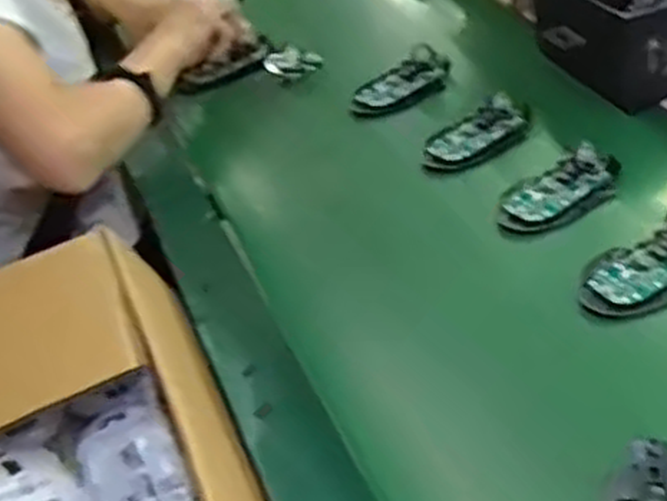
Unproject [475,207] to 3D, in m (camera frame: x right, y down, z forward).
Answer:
(0.121, -0.036, 0.750)

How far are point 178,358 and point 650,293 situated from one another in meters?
0.323

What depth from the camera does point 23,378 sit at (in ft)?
2.652

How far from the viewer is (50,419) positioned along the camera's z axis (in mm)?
709

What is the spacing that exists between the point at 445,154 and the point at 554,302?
0.739ft

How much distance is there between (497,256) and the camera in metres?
0.694

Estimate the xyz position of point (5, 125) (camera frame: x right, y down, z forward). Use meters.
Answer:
(-0.266, -0.102, 0.876)

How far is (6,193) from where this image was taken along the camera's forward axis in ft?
3.345

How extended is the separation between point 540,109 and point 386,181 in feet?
0.528

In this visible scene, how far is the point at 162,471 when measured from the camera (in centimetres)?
62.4

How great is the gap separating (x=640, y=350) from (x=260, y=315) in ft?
0.902

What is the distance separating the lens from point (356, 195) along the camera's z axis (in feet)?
2.661

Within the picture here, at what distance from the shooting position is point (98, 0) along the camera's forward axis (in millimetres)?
1166

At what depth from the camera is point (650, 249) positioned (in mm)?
622

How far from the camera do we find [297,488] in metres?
0.550

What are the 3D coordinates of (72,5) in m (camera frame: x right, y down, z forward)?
(-0.277, -0.272, 1.156)

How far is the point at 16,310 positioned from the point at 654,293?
49.0 cm
